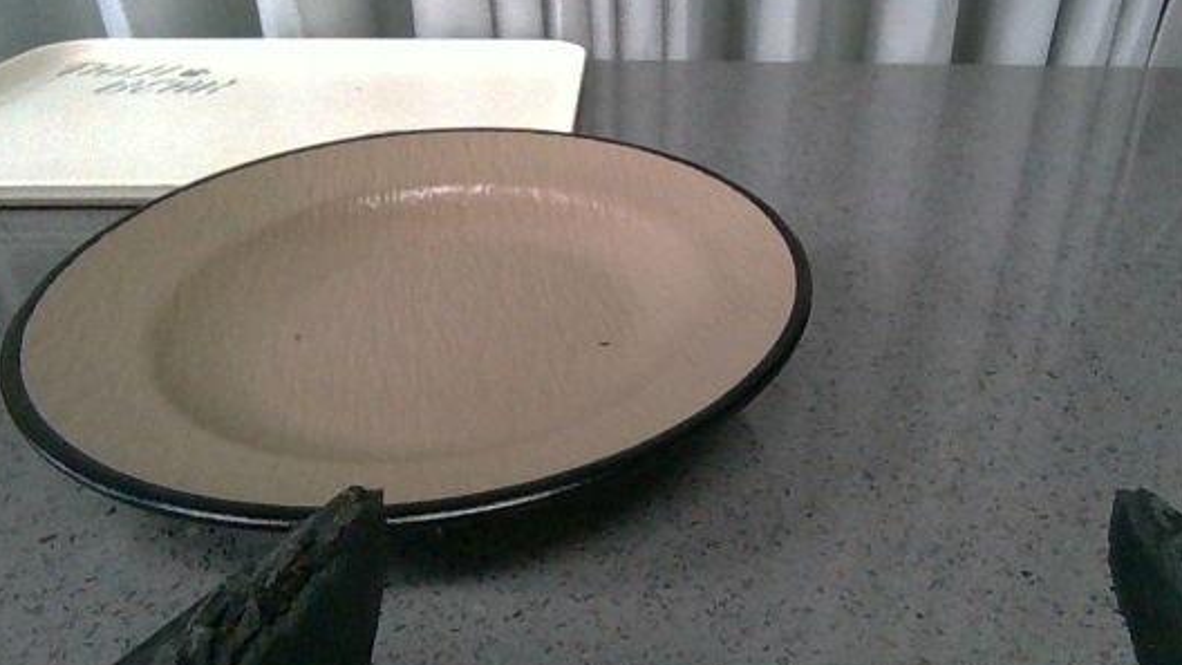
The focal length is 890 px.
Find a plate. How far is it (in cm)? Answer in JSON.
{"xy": [464, 321], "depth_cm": 29.1}
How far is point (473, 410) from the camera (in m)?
0.25
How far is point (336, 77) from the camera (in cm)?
60.3
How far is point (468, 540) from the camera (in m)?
0.23
